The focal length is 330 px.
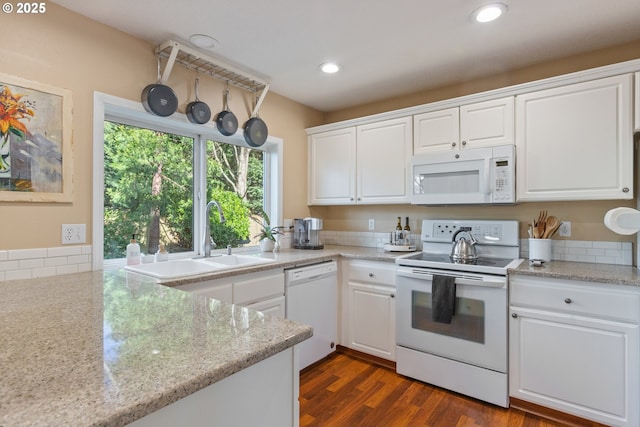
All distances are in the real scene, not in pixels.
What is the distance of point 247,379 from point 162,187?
1.97 m

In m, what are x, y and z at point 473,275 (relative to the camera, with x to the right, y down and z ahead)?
(0.97, 0.39, 2.07)

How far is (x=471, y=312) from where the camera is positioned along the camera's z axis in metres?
2.10

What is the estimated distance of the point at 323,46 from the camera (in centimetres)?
218

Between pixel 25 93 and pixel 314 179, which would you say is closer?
pixel 25 93

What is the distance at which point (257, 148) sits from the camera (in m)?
3.09

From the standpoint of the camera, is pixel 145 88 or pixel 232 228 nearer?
pixel 145 88

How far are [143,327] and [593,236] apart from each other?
274 centimetres

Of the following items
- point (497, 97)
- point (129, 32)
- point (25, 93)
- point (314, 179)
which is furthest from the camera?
point (314, 179)

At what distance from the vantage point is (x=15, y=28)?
1.59 m

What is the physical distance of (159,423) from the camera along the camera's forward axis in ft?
2.14

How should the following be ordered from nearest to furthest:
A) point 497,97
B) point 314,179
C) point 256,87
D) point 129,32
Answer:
point 129,32 < point 497,97 < point 256,87 < point 314,179

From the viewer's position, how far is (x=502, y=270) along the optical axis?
6.51ft

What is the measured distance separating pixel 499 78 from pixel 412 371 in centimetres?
233

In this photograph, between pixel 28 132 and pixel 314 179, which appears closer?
pixel 28 132

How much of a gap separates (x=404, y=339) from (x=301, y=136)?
211cm

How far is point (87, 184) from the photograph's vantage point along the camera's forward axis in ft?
6.04

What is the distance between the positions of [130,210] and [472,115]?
2545 millimetres

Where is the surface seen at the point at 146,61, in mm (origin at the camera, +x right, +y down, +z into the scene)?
(-1111, -973, 2092)

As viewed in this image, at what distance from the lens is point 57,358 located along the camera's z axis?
0.73m

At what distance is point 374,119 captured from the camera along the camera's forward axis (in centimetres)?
292

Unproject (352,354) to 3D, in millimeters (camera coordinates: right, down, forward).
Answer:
(270, 1172, 2715)

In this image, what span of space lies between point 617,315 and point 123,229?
296cm
